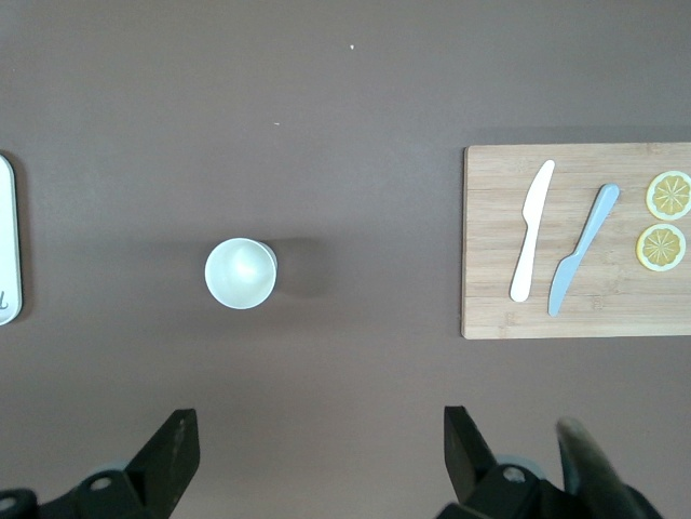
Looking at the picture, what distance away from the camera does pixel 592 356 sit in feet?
1.78

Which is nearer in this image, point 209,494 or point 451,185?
point 451,185

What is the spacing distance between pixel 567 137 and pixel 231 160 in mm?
412

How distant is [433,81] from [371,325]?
1.015 ft

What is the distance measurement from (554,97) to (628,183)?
13.6cm

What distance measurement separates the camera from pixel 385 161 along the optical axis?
51.2 cm

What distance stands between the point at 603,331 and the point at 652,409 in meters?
0.14

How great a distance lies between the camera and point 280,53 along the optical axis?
49.6 cm

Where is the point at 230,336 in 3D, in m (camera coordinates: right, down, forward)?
(-0.152, 0.098, 0.540)

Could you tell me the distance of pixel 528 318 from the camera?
0.52 meters

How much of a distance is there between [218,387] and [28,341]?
0.26 m

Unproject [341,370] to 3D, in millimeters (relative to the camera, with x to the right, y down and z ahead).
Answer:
(-8, 142, 545)

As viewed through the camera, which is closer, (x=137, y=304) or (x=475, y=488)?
(x=475, y=488)

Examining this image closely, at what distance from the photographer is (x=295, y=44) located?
495 millimetres

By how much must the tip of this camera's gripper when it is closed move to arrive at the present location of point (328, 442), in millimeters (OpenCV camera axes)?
(-15, 183, 394)

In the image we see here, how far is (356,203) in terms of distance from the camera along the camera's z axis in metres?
0.52

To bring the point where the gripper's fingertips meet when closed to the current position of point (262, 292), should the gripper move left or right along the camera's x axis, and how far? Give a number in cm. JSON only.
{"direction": "left", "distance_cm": 8.7}

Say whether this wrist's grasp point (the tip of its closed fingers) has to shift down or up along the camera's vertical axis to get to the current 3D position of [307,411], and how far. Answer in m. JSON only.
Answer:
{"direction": "down", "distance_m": 0.139}

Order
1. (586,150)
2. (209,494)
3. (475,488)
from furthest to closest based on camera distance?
(209,494) > (586,150) > (475,488)

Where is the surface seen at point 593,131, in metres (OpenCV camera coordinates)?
(0.300, -0.159, 0.506)

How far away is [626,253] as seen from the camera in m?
0.51

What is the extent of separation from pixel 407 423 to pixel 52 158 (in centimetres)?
56.2

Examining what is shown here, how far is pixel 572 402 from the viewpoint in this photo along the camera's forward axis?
55.0cm

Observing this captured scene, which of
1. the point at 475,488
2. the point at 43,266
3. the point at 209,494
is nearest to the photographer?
the point at 475,488

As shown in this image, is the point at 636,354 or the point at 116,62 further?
the point at 636,354

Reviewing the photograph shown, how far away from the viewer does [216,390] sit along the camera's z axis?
54.9 cm

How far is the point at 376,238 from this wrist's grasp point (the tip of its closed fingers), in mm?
373
